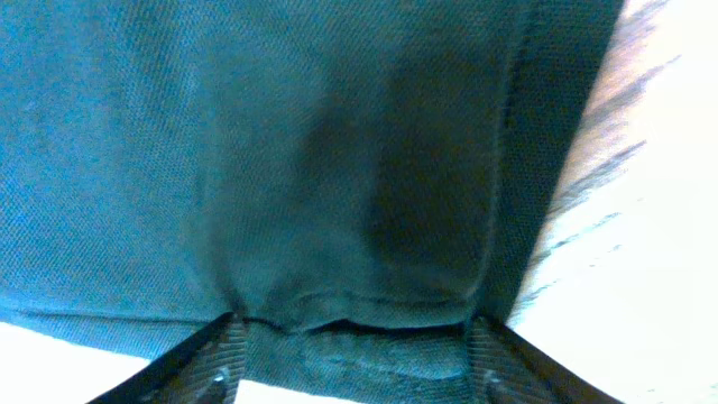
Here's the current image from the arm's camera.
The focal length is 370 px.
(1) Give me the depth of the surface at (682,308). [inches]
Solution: approximately 3.4 in
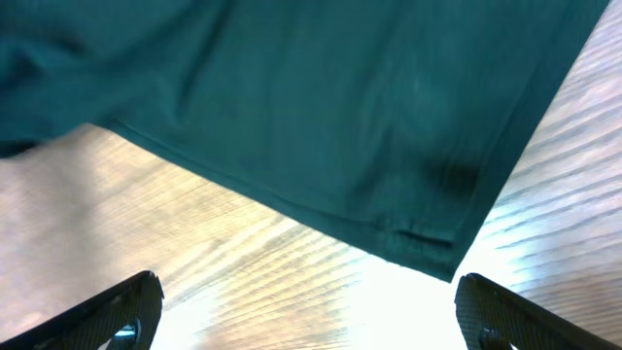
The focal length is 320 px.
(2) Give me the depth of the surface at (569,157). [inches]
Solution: approximately 7.0 in
